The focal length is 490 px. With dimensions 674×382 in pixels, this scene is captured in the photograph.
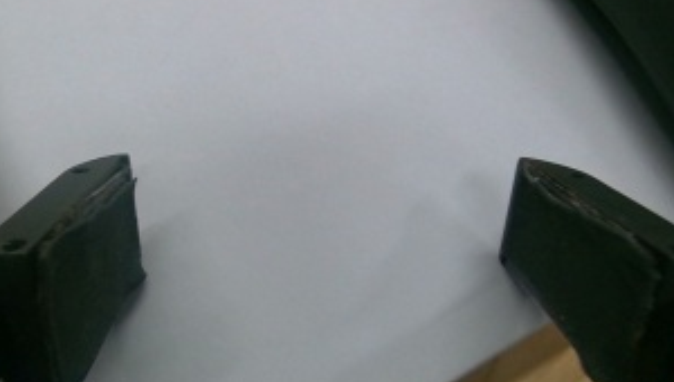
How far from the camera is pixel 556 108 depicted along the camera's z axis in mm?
138

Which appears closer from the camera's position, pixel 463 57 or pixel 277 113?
pixel 277 113

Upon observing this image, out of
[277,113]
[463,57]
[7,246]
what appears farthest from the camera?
[463,57]

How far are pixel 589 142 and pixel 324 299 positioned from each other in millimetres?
82

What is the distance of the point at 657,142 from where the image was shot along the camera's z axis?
13.4cm

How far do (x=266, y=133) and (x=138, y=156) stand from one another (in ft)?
0.103

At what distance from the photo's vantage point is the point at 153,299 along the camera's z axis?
0.095 meters

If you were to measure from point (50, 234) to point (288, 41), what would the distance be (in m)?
0.100

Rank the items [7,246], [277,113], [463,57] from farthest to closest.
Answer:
[463,57] → [277,113] → [7,246]

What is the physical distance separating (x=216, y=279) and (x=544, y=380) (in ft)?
0.232

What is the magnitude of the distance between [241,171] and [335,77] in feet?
0.138

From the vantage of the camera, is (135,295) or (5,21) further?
(5,21)

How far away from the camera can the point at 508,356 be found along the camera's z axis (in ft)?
0.338

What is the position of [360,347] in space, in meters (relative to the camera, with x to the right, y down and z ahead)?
(0.004, 0.031, 0.097)

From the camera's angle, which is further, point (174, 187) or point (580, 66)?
point (580, 66)

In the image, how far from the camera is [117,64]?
5.35 inches

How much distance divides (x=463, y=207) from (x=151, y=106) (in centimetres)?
8.1

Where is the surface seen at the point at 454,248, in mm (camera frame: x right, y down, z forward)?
(25, 13, 109)

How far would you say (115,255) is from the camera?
0.084 m

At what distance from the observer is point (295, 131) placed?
123 millimetres

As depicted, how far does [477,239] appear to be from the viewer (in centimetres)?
11.1

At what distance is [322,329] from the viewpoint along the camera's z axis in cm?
9.8

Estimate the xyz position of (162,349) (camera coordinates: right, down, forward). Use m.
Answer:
(-0.034, 0.031, 0.091)
